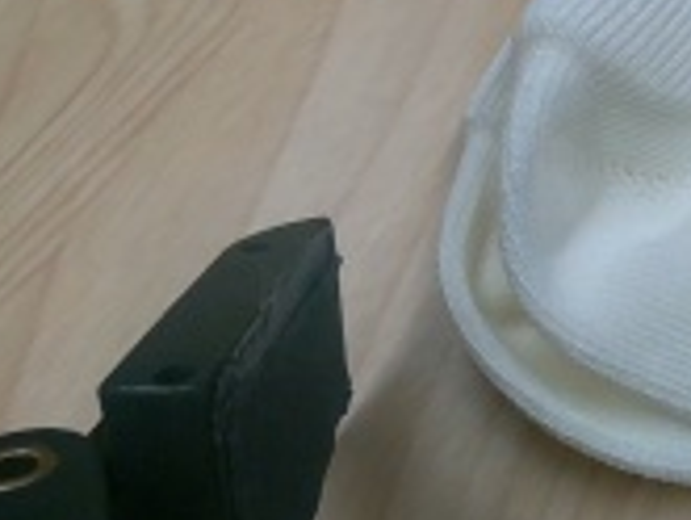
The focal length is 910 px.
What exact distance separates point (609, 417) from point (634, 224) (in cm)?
2.1

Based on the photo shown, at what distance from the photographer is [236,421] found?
6.9 cm

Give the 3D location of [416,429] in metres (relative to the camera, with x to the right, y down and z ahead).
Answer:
(0.009, 0.020, 0.108)

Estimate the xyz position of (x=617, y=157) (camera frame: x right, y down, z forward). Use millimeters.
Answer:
(30, -11, 96)

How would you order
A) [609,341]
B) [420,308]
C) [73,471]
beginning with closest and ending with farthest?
[73,471]
[609,341]
[420,308]

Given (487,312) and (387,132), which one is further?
(387,132)

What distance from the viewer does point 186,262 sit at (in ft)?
0.415

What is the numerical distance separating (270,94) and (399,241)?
32mm

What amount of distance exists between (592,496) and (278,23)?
8.5 cm

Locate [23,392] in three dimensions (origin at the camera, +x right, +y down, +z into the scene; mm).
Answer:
(-38, 17, 123)

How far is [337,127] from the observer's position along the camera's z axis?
13.2 cm

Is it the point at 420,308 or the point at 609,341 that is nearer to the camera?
the point at 609,341

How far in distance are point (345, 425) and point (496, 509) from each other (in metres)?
0.021

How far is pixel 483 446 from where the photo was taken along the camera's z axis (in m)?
0.105

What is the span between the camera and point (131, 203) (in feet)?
0.437

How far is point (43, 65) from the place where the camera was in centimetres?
14.9

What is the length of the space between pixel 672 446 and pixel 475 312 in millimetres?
25

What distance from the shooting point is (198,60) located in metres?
0.143

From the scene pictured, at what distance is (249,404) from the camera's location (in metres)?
0.071

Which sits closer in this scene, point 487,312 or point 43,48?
point 487,312

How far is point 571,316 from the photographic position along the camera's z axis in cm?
9.0

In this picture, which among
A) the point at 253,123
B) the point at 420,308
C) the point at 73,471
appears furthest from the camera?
the point at 253,123

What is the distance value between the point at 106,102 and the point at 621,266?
0.083 meters
